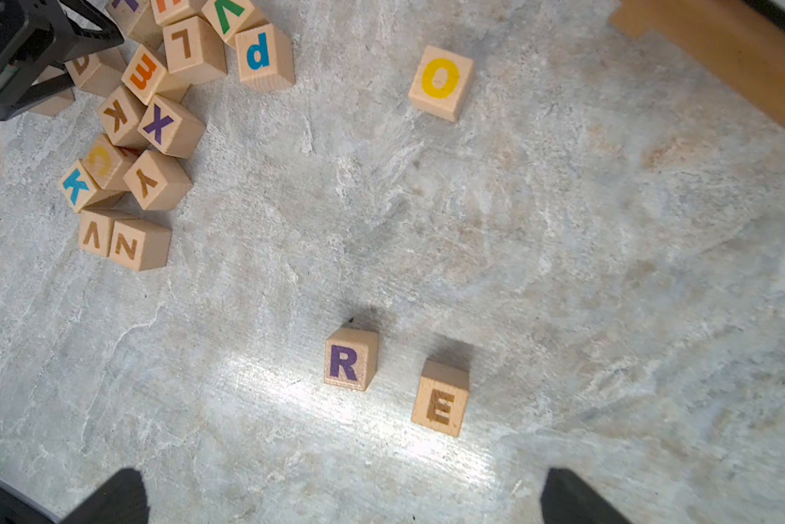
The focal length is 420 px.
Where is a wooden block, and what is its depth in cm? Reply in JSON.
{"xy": [441, 83], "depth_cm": 24.2}
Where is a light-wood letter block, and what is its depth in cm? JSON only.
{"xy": [156, 179], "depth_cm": 30.4}
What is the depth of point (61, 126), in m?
0.364
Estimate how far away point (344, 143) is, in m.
0.292
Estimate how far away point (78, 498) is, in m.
0.393
